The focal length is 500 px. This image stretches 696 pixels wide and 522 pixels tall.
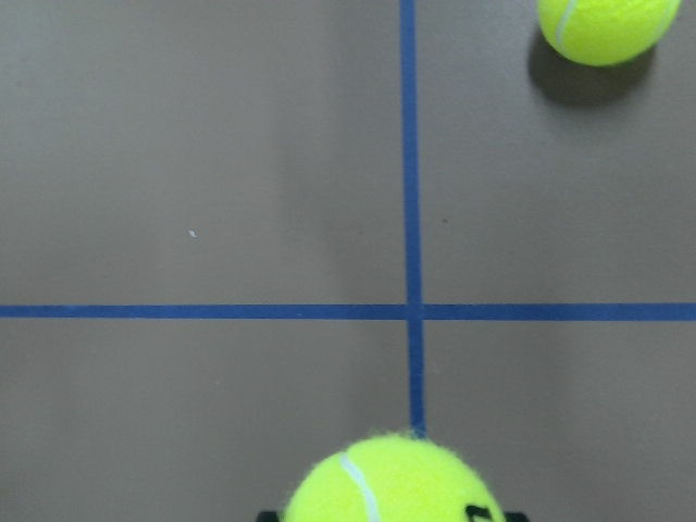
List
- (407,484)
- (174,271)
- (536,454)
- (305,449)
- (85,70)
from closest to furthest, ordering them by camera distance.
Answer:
(407,484) → (536,454) → (305,449) → (174,271) → (85,70)

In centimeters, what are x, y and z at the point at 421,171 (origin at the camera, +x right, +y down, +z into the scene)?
(4.7, -5.7, 32.3)

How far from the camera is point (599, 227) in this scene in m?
0.295

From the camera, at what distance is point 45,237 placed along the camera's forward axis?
1.318ft

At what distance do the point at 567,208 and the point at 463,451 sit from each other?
0.162 metres

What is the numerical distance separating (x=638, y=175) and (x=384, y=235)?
0.503 ft

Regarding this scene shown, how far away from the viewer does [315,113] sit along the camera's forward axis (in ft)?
1.125

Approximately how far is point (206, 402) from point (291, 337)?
8.2 centimetres

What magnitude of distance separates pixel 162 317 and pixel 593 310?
0.958 ft

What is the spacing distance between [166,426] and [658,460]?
0.321 metres

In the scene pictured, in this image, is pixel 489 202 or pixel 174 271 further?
pixel 174 271

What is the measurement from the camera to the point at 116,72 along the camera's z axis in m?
0.387

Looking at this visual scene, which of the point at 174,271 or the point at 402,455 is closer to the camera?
the point at 402,455

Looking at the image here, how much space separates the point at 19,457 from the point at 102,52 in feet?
1.085

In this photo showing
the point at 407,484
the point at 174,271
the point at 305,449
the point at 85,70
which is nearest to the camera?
the point at 407,484

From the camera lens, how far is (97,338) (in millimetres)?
386

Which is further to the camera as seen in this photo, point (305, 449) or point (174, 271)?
point (174, 271)

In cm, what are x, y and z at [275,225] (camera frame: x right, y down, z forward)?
(-5.1, -2.3, 34.9)

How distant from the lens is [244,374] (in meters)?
0.353

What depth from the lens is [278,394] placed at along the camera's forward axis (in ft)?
1.135

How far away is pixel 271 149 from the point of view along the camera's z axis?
1.152 ft

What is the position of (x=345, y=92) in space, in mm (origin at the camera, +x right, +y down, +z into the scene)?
(-2, -112, 338)

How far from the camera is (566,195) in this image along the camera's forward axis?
30.0 cm
